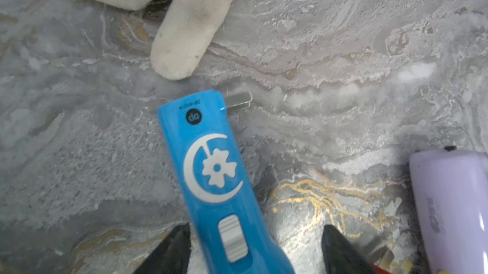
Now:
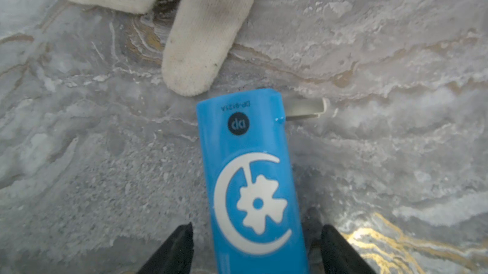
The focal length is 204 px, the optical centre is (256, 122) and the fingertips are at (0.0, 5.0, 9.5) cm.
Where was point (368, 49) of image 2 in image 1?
[307, 55]
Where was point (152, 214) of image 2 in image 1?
[137, 178]
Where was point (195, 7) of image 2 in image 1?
[182, 11]
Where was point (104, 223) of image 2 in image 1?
[89, 189]
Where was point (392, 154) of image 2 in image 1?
[322, 126]
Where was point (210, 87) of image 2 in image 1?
[192, 74]
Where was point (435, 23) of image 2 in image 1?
[348, 41]
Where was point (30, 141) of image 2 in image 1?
[10, 116]
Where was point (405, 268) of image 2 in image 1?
[330, 204]
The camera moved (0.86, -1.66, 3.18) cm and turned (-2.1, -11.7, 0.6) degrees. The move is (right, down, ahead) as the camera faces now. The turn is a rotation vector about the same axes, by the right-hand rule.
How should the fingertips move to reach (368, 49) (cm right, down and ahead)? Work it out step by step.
In image 1: (307, 55)
Lens distortion: small, but non-square pixels can throw off triangulation
Depth by eye ≈ 9.7 cm
Right of the camera ≈ 5.3 cm
Down from the camera ≈ -3.2 cm
From the fingertips = (right, down, depth) - fingertips = (5.3, -3.2, 9.7) - (0.0, 5.0, 9.5) = (5.3, -8.2, 0.2) cm
Between the fingers? no
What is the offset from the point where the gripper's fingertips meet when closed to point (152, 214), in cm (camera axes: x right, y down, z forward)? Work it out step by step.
In image 1: (137, 178)
Lens distortion: small
Without the rotation = (137, 178) rotated by (2.1, 11.7, -0.6) degrees = (189, 166)
Parallax in y = 166 - 214 = -48 px
Pixels from centre = 166 - 122 = 44 px
Depth = (focal length · move down - pixels from centre · move ahead) / parallax = (204 · (-1.66) - 44 · 3.18) / (-48) = (-338.64 - 139.92) / (-48) = -478.56 / (-48) = 10.0 cm
Right of the camera ≈ -5.1 cm
Down from the camera ≈ 4.2 cm
From the fingertips = (right, down, depth) - fingertips = (-5.1, 4.2, 10.0) - (0.0, 5.0, 9.5) = (-5.1, -0.8, 0.5) cm
Between the fingers? no
